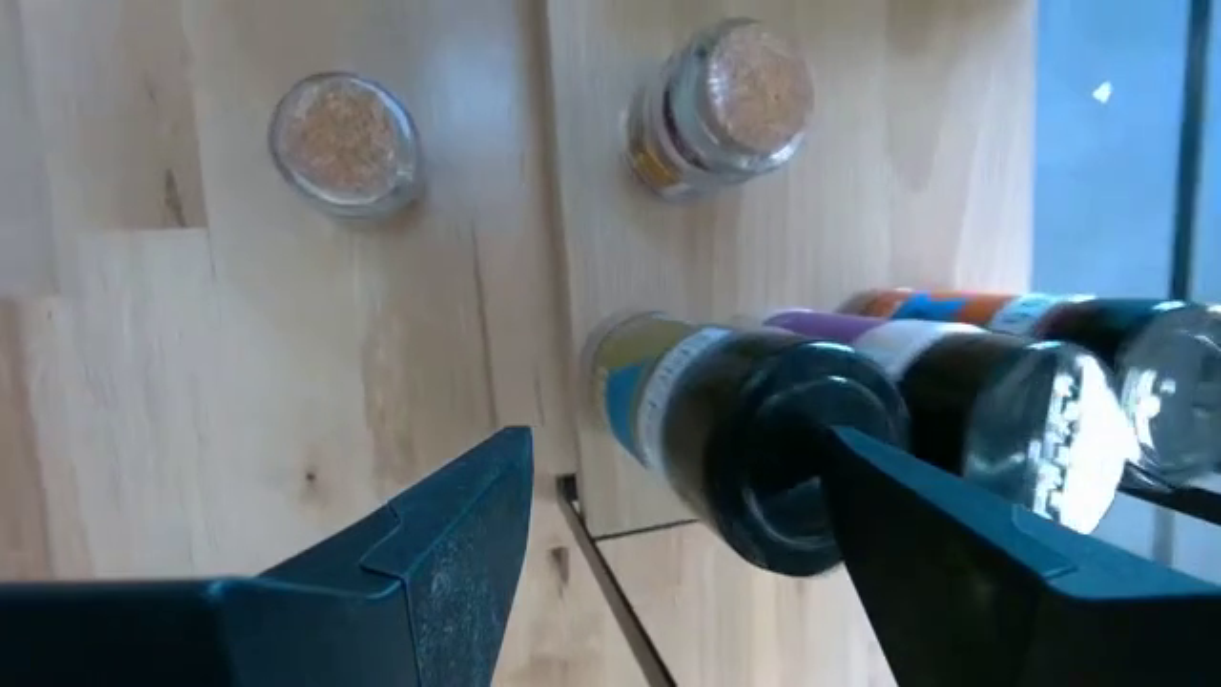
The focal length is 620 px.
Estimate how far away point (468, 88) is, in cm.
22.6
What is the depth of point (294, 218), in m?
0.215
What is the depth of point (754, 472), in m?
0.108
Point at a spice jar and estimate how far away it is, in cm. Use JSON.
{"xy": [718, 115], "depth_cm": 14.7}
